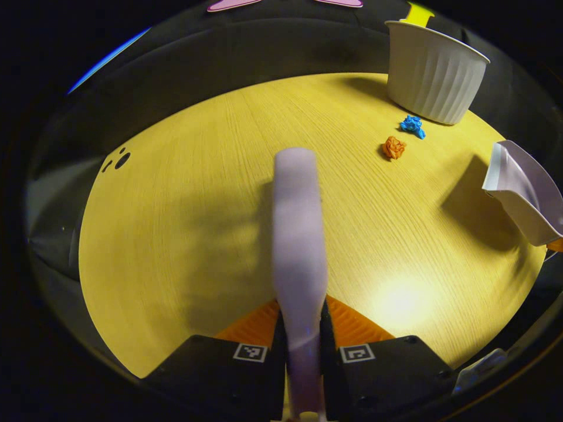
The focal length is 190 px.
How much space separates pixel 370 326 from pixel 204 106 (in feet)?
1.732

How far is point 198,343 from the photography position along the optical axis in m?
0.065

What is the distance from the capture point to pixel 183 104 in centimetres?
36.6

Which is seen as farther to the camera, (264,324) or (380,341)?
(264,324)

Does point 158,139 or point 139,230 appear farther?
point 158,139

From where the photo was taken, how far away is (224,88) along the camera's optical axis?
374 mm

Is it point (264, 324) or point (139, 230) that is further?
point (139, 230)

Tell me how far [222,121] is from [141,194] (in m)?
0.212

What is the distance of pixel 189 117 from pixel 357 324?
19.67 inches

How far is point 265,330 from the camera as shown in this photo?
0.299 feet

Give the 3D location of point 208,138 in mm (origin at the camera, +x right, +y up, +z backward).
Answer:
(-132, 145, -292)

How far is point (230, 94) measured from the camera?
378 millimetres

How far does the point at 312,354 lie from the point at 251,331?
4.3 cm

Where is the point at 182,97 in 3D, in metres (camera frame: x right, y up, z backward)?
(-0.262, 0.325, -0.344)

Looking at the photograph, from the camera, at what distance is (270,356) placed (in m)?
0.064

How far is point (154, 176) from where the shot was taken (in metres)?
0.274

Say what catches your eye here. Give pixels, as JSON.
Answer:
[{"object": "yellow table", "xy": [173, 234]}, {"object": "pale lilac broom", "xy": [297, 234]}, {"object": "balls", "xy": [393, 147]}, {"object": "dustpan", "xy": [528, 193]}, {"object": "bin", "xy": [434, 79]}]

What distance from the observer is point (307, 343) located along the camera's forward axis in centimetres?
8.7
